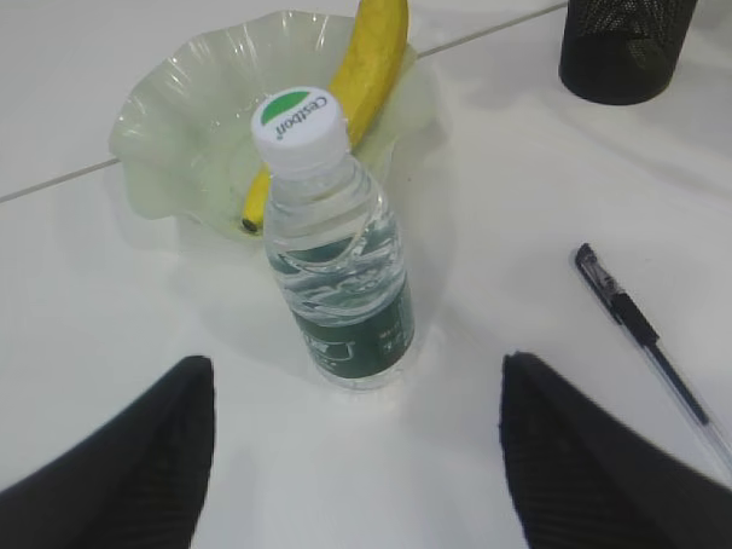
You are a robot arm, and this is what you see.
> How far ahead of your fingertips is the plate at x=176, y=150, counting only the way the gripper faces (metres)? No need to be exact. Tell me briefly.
About 0.33 meters along the axis.
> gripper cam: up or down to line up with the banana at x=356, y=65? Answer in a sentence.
Nudge it up.
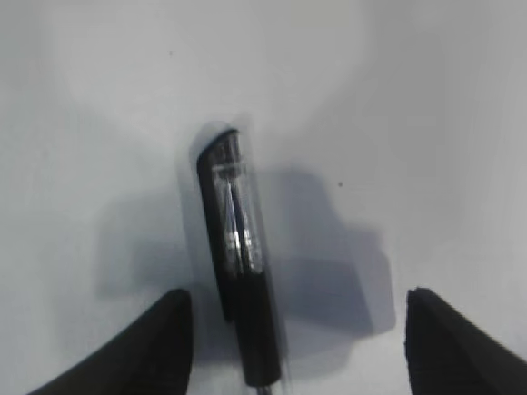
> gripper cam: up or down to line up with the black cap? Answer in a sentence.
Nudge it up.
